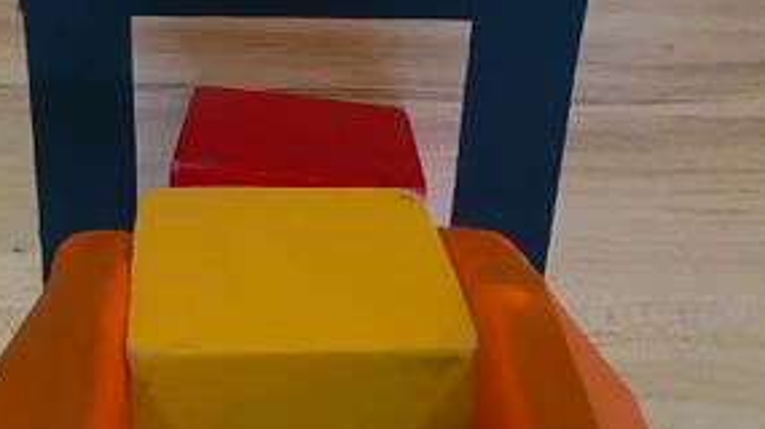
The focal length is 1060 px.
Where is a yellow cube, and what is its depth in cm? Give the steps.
Pixel: (301, 336)
Opposite edges: (130, 359), (473, 359)
Span in pixels = 473 - 130 = 343 px
Real span ≈ 3.8 cm
Distance from the camera = focal length × real span / span in pixels = 1060 × 3.8 / 343 = 11.7 cm
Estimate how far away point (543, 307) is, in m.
0.12
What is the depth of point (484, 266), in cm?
13.1
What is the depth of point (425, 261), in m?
0.13
